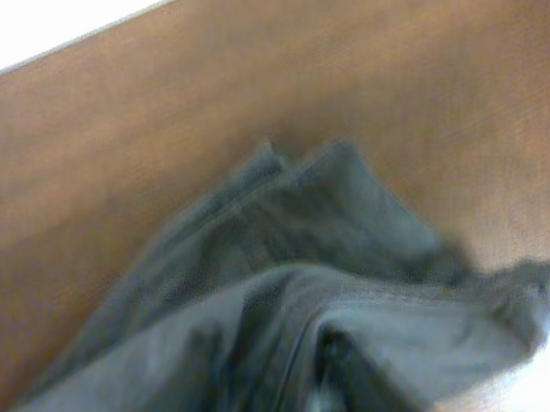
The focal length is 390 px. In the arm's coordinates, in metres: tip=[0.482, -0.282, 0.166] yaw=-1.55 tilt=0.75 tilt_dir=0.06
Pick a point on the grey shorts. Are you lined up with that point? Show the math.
Grey shorts: pixel (303, 262)
Spot straight below the gripper: (287, 339)
Error right in the image: about 0.011 m
Error up in the image: about 0.049 m
Image right, in the arm's axes = (cos(yaw), sin(yaw)) = (cos(-1.55), sin(-1.55)) = (0.021, -1.000)
Image up, in the arm's axes = (-sin(yaw), cos(yaw)) = (1.000, 0.021)
Move = error right * image right + error up * image up = 0.011 * (0.021, -1.000) + 0.049 * (1.000, 0.021) = (0.049, -0.010) m
Goal = tip + move = (0.482, -0.282) + (0.049, -0.010) = (0.531, -0.292) m
Length of the move = sqrt(0.049^2 + (-0.010)^2) = 0.050 m
Lined up (within 0.02 m)? 0.050 >= 0.02, so no
